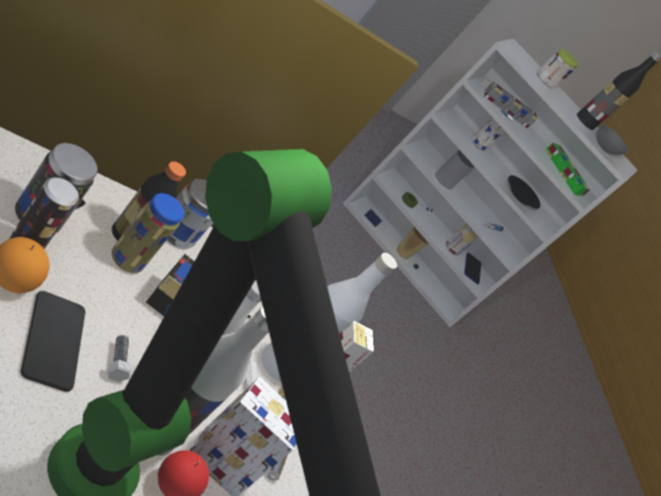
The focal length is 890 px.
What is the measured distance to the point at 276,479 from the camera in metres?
1.353

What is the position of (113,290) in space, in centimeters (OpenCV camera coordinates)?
(-34.4, 6.8, 140.1)

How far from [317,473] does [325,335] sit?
13.5cm

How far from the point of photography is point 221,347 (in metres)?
1.145

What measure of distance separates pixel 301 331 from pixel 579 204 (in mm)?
2177

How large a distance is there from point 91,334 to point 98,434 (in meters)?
0.283

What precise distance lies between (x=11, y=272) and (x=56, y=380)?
0.536 feet

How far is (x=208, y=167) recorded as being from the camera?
5.989 feet

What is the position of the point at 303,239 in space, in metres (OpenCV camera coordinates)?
(-0.027, -0.008, 0.894)

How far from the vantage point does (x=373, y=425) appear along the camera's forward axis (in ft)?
8.535

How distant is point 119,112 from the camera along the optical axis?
171.7 centimetres

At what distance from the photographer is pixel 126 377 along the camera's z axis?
4.213ft

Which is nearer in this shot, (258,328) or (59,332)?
(258,328)

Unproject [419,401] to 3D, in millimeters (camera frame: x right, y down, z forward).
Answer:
(281, 483, 2819)

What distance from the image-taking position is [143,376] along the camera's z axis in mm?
1025

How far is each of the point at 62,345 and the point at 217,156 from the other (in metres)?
0.657

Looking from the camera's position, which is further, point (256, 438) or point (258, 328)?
point (256, 438)

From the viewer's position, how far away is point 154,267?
1495 mm

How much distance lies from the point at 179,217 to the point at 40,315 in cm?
26.0

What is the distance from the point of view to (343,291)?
1.406 m
